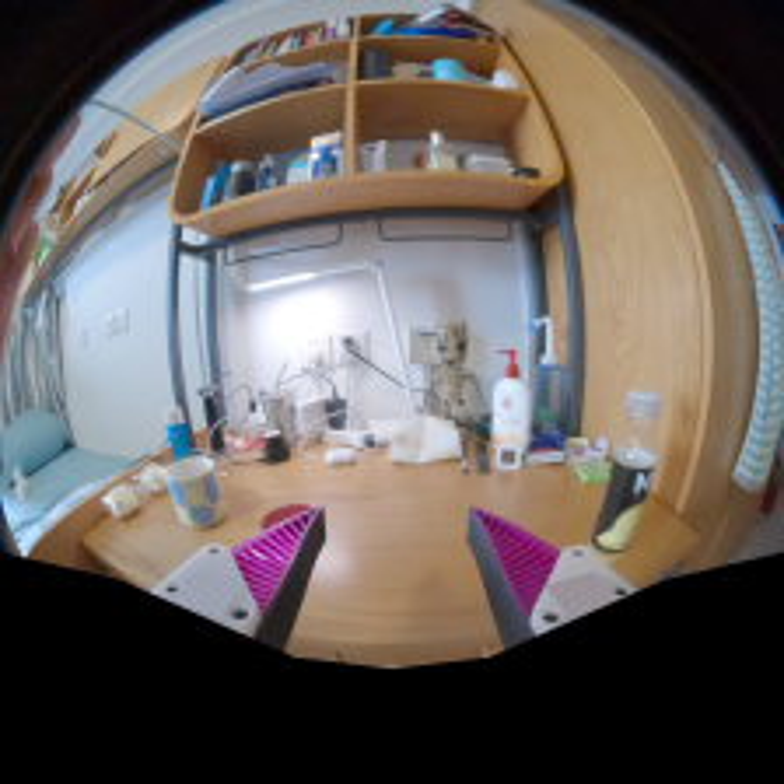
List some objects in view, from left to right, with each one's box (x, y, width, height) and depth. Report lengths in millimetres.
- blue bottle: [164, 406, 28, 52]; 500 mm
- patterned mug: [164, 455, 64, 73]; 326 mm
- clear plastic bottle: [256, 154, 20, 38]; 465 mm
- red coaster: [262, 504, 46, 24]; 384 mm
- white tissue pack: [388, 413, 74, 53]; 559 mm
- clear plastic bottle: [427, 130, 31, 42]; 415 mm
- wooden figurine: [430, 322, 56, 105]; 635 mm
- white pump bottle: [494, 350, 38, 105]; 518 mm
- small white clock: [494, 444, 28, 25]; 493 mm
- blue bottle: [528, 315, 39, 123]; 666 mm
- clear plastic bottle: [592, 392, 70, 161]; 208 mm

